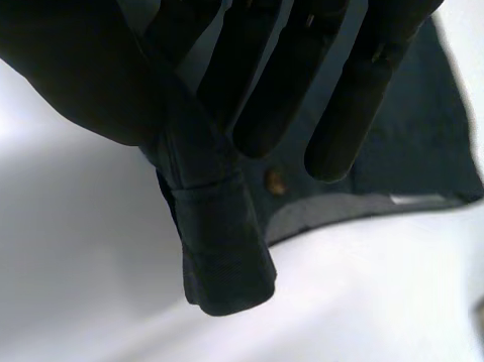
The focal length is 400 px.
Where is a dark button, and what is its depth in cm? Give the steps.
Position in the image: (273, 177)
Endpoints: (268, 170), (280, 195)
Size in the image = √((280 - 268)² + (195 - 170)²) = 28 px
Real size ≈ 2.0 cm
Depth = focal length · real size / size in the image = 400 · 2.0 / 28 = 28.6 cm
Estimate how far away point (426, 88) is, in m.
0.398
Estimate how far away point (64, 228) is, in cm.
20.8
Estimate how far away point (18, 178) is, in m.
0.204
